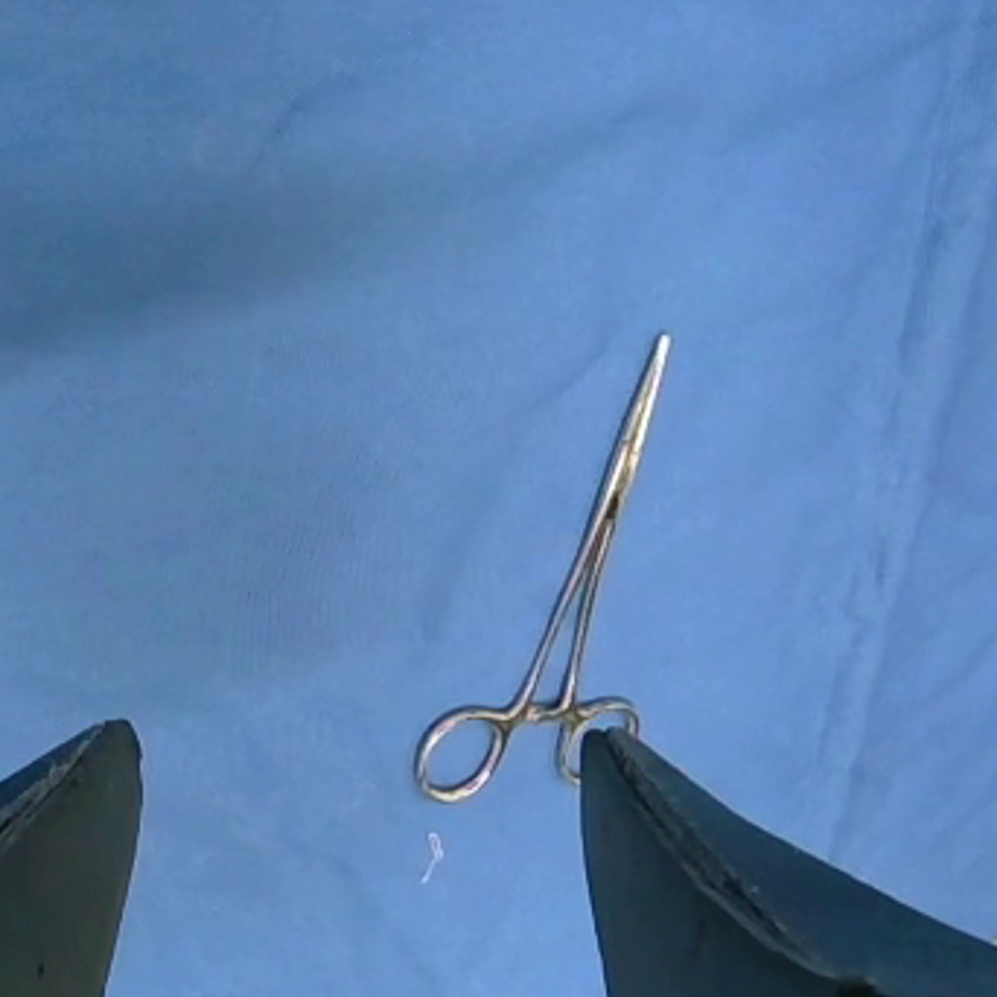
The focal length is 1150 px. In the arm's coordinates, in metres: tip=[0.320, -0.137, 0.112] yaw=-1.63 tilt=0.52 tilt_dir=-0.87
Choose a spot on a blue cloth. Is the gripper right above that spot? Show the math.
Blue cloth: at (36, 319)
Spot straight below the gripper: (198, 476)
Error right in the image ≈ -0.025 m
Error up in the image ≈ 0.035 m
Image right, in the arm's axes = (cos(yaw), sin(yaw)) = (cos(-1.63), sin(-1.63)) = (-0.059, -0.998)
Image up, in the arm's axes = (-sin(yaw), cos(yaw)) = (0.998, -0.059)
Move = error right × image right + error up × image up = -0.025 × (-0.059, -0.998) + 0.035 × (0.998, -0.059) = (0.036, 0.023) m
Target = tip + move = (0.320, -0.137) + (0.036, 0.023) = (0.356, -0.114) m
Distance to move = √(0.036² + 0.023²) = 0.043 m
Lined up (within 0.02 m)? 0.043 ≥ 0.02, so no
